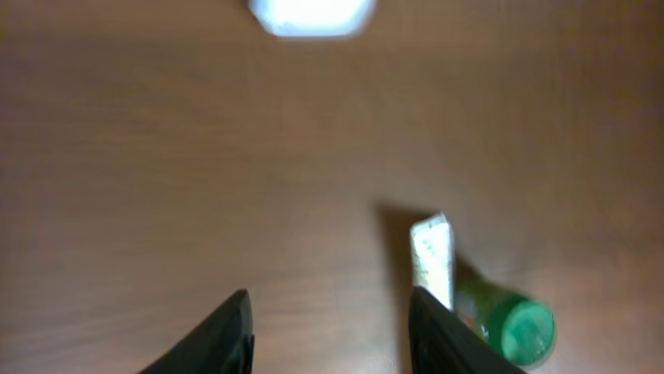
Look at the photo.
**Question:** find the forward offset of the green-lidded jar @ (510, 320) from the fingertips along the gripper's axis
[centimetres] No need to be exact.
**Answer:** Still 15 centimetres.

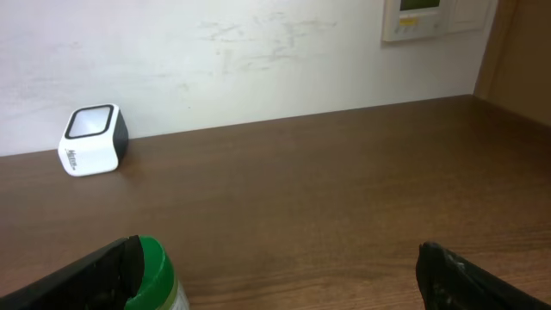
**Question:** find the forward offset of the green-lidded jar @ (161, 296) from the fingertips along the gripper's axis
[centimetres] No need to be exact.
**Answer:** Still 6 centimetres.

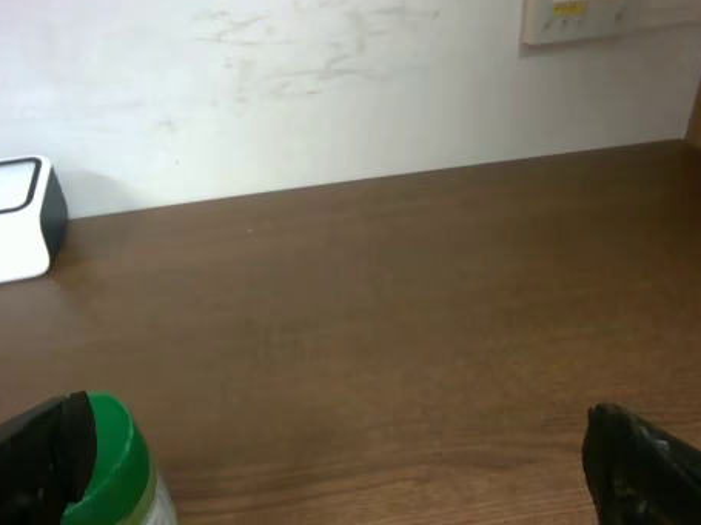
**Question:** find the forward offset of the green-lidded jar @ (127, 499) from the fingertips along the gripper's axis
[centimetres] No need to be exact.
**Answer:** Still 6 centimetres.

